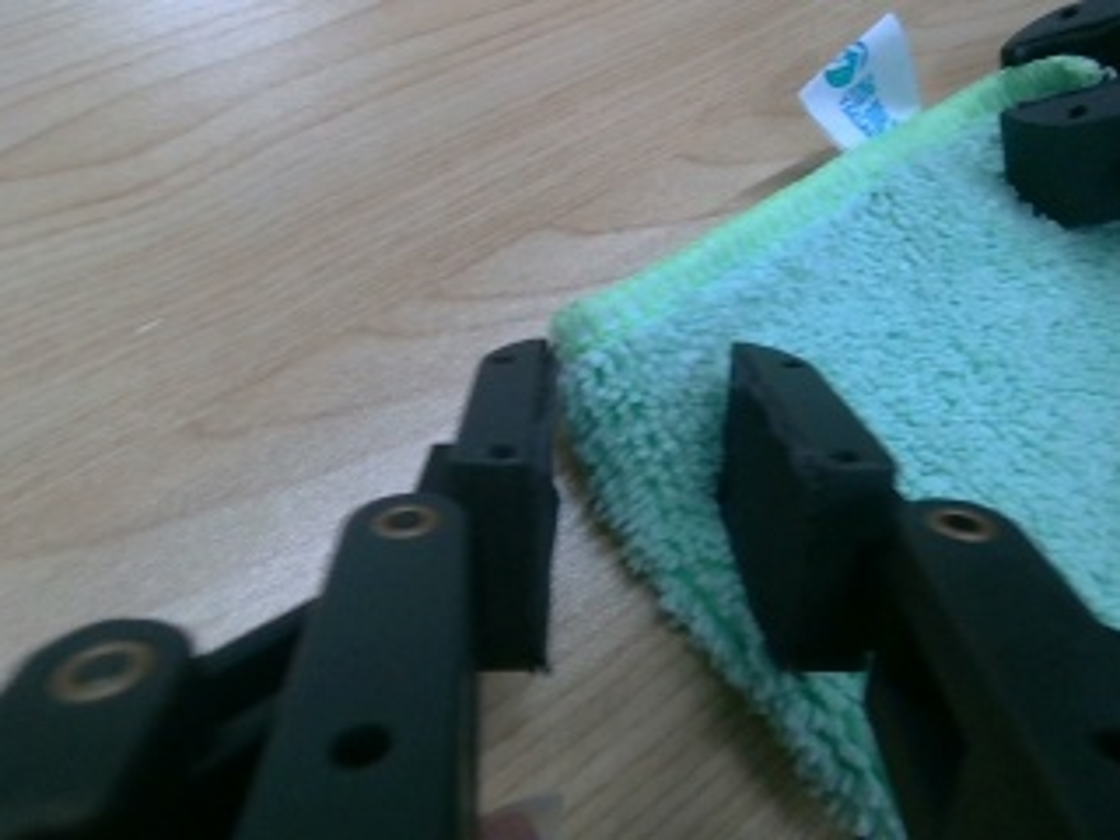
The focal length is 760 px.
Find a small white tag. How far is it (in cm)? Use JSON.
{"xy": [862, 96], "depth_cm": 12.4}
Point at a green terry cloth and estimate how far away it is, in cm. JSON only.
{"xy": [1083, 376], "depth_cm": 11.5}
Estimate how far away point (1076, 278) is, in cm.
12.4
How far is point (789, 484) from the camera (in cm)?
7.6
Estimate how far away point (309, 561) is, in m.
0.10
